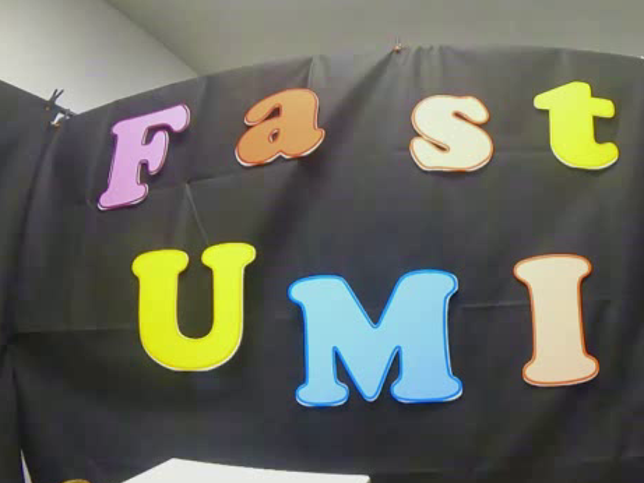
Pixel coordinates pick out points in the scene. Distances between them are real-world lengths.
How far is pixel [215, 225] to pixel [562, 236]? 79.5 centimetres
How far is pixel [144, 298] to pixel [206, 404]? 33.4 centimetres
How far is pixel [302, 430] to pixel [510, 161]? 82.2 centimetres
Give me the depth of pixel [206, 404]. 94.7 centimetres
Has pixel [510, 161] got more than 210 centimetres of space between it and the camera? no
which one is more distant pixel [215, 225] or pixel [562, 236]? pixel [215, 225]
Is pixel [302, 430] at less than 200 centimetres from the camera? yes
